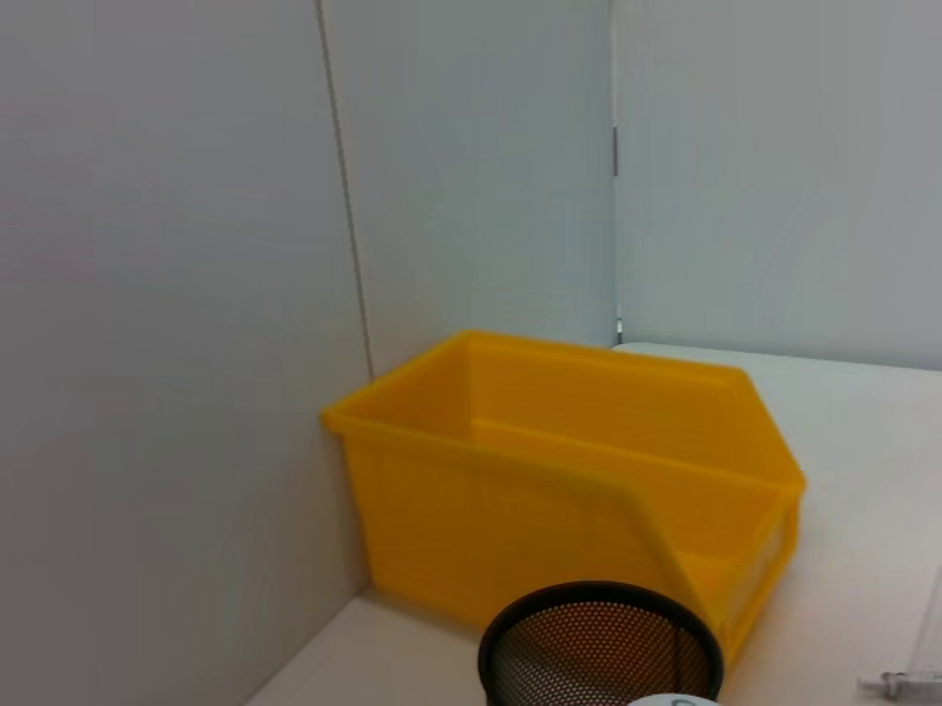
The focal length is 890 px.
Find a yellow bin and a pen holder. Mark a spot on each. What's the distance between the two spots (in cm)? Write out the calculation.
Yellow bin: at (589, 486), depth: about 38.7 cm
Pen holder: at (601, 647), depth: about 34.6 cm
Gap in the image plane: about 5.6 cm
Depth gap = 38.7 - 34.6 = 4.1 cm
Distance = sqrt(gap in the image plane^2 + depth gap^2) = sqrt(5.6^2 + 4.1^2) = 6.9 cm
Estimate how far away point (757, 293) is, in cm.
80.1
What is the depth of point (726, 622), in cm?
39.1
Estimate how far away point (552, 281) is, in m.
0.725
